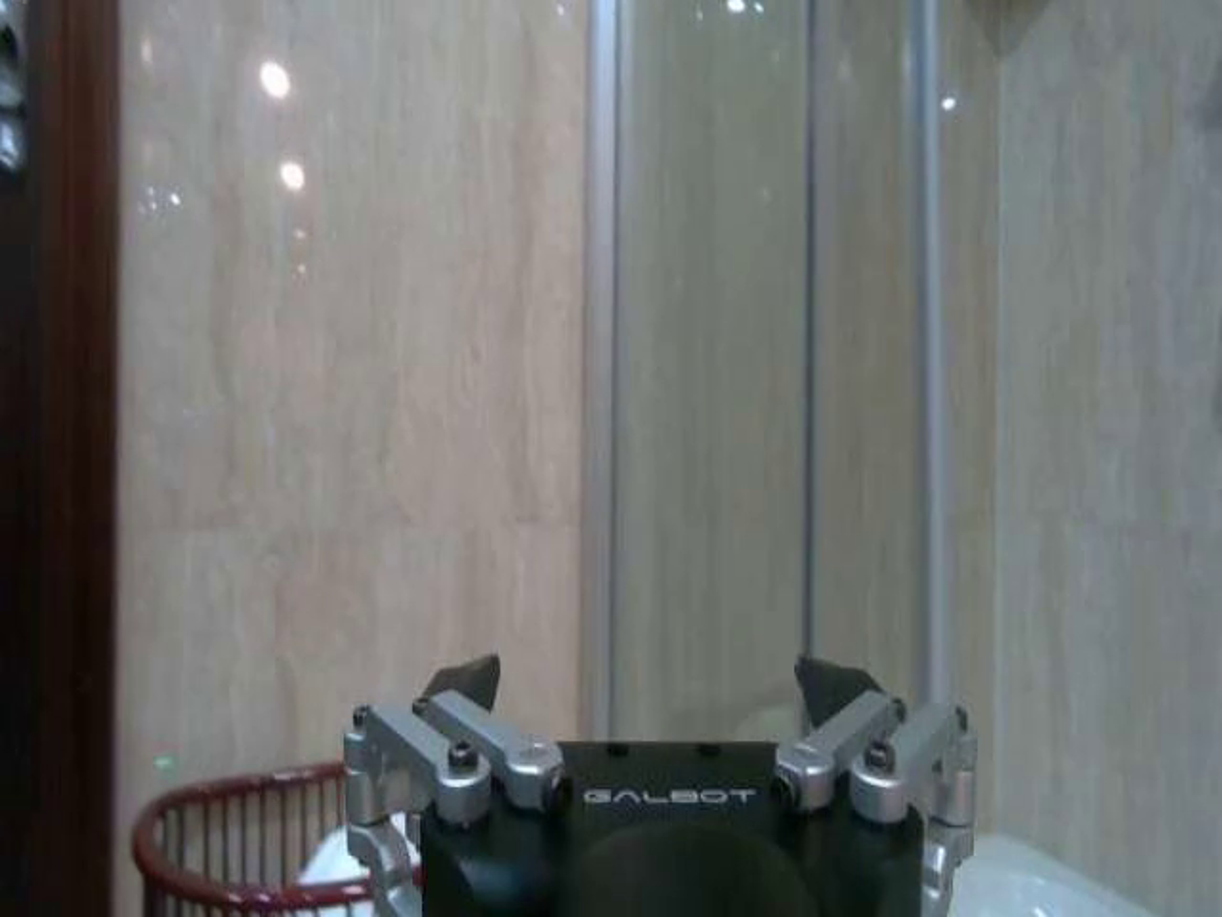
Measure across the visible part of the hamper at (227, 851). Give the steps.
True size ≈ 18.1 cm
Edges: (136, 865), (323, 837)
Apparent size = √((323 − 136)² + (865 − 837)²) = 189 px
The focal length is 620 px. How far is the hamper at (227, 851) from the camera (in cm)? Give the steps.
Depth = focal length × true size / apparent size = 620 × 18.1 / 189 = 59.4 cm
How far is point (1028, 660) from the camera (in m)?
1.054
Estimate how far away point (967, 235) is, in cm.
109.2
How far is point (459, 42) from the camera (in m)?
0.716
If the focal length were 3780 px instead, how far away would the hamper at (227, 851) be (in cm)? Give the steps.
Depth = focal length × true size / apparent size = 3780 × 18.1 / 189 = 362.0 cm
